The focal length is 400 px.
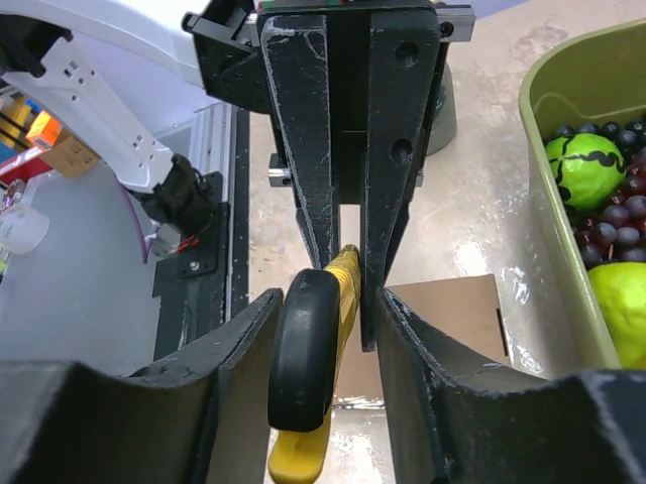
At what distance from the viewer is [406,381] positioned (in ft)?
0.270

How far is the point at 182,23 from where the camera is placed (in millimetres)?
241

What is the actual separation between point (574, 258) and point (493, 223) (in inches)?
8.63

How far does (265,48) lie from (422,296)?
1.179ft

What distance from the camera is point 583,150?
377 mm

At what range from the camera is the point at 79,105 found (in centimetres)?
40.3

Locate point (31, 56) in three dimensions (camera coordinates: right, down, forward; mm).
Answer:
(-261, -167, 343)

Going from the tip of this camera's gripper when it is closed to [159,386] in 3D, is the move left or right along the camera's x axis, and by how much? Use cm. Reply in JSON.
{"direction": "left", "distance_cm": 1.8}

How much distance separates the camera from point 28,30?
334 mm

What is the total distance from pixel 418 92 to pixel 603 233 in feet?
1.002

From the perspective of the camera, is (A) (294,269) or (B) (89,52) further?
(B) (89,52)

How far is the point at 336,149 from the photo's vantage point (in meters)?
0.170

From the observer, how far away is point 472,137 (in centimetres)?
55.9

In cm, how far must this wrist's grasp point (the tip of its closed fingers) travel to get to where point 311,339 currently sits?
7.8

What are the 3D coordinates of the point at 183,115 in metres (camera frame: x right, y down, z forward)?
(-0.305, -0.274, 0.815)

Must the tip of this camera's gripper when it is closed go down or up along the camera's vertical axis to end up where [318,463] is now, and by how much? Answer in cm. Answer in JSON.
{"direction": "down", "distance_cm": 1.9}

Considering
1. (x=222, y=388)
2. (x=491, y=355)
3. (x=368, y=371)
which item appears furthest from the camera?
(x=368, y=371)

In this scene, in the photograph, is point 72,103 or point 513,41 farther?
point 513,41

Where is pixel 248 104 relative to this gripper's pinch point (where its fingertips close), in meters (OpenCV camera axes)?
(-0.054, -0.115, 0.118)

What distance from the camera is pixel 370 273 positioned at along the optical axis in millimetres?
154

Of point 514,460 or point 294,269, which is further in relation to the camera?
point 294,269

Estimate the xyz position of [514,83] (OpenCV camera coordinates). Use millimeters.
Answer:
(270, -243, 579)

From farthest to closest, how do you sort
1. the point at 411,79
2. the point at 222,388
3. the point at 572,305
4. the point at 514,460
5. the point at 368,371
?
1. the point at 368,371
2. the point at 572,305
3. the point at 411,79
4. the point at 222,388
5. the point at 514,460

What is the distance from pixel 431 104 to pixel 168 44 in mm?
188

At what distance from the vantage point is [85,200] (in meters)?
0.809

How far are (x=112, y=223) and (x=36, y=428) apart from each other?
812 millimetres

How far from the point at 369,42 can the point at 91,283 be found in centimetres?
70.9
